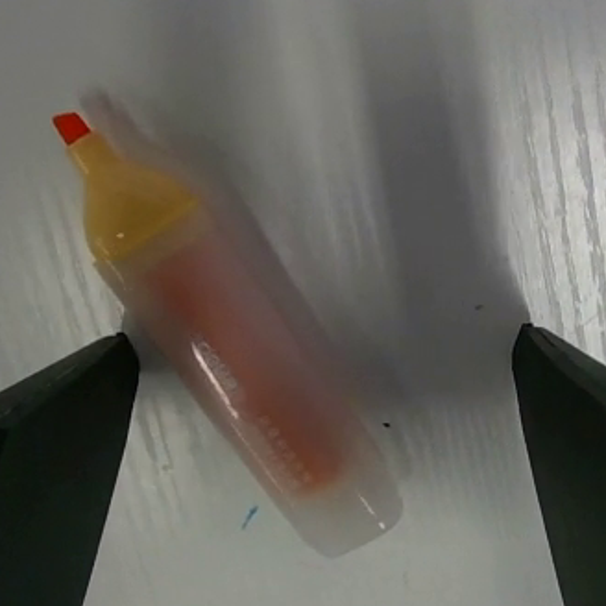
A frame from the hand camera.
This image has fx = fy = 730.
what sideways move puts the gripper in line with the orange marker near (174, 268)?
left by 2.7 cm
